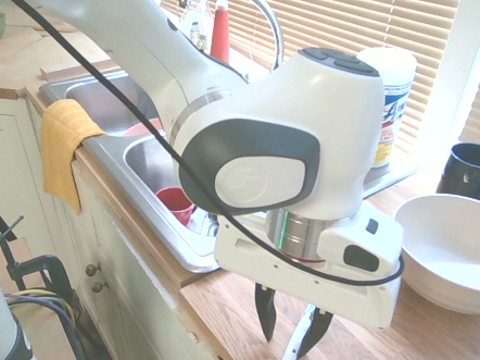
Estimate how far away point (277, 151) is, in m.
0.31
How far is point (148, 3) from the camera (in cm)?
35.9
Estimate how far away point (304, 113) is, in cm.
32.2
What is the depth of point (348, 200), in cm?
37.1
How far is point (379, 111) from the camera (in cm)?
33.7
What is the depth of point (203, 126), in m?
0.32
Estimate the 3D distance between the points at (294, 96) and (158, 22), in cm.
13.9
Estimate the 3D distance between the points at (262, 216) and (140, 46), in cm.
20.6
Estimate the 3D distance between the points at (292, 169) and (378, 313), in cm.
18.8
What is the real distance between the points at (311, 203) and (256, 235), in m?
0.09
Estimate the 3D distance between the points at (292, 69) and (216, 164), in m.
0.10
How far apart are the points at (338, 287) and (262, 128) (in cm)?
19.8
